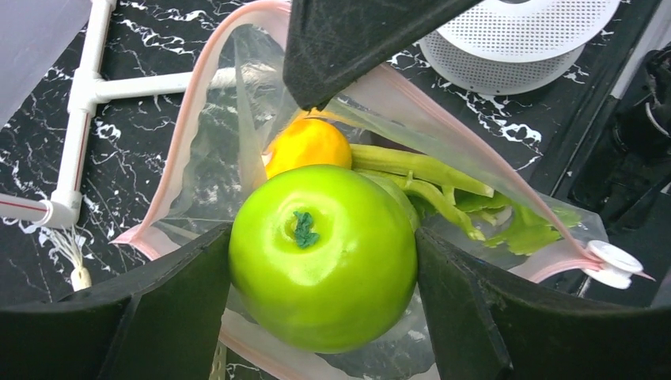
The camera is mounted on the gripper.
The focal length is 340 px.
the point at (x=302, y=220) vs the point at (x=164, y=150) farther = point at (x=164, y=150)
viewer distance to the point at (x=468, y=314) (inches) = 3.6
the point at (x=100, y=343) compared to the point at (x=73, y=223), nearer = point at (x=100, y=343)
the point at (x=302, y=220) to the point at (x=54, y=138) dist (inches) = 22.8
depth of the point at (x=73, y=235) (inches) = 18.3
the point at (x=54, y=138) distance to camera (inches) = 20.3
